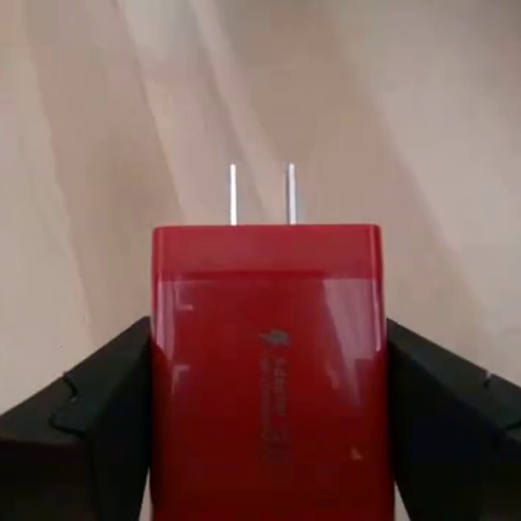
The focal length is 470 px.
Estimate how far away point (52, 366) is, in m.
0.18
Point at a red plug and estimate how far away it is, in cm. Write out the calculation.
Location: (271, 359)
Edges: (154, 372), (385, 372)
Span in pixels = 385 − 154 = 231 px
Actual span ≈ 4.3 cm
Depth = focal length × actual span / span in pixels = 470 × 4.3 / 231 = 8.7 cm
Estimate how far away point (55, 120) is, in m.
0.22
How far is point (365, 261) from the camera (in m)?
0.09
